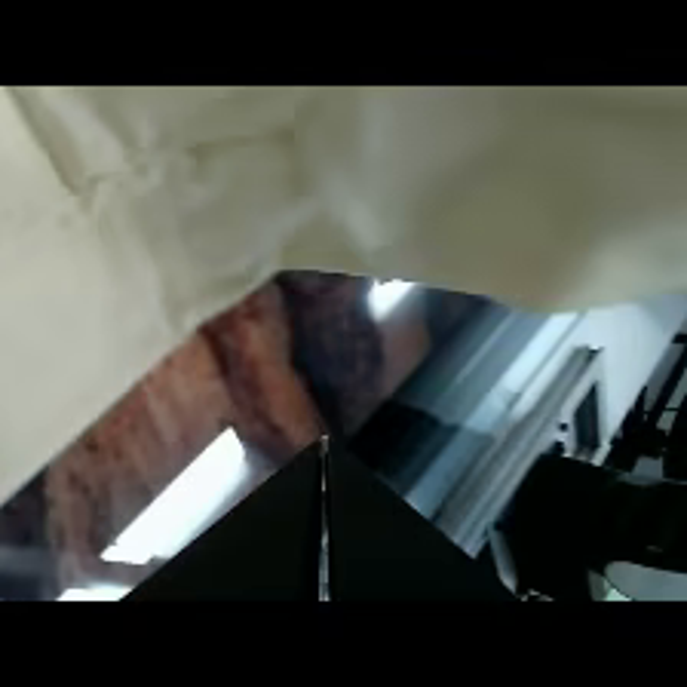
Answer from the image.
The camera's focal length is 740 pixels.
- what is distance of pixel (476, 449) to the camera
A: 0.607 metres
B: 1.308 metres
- A
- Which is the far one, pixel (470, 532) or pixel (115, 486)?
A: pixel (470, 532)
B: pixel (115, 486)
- A
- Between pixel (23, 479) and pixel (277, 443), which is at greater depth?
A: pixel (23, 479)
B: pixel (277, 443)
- B
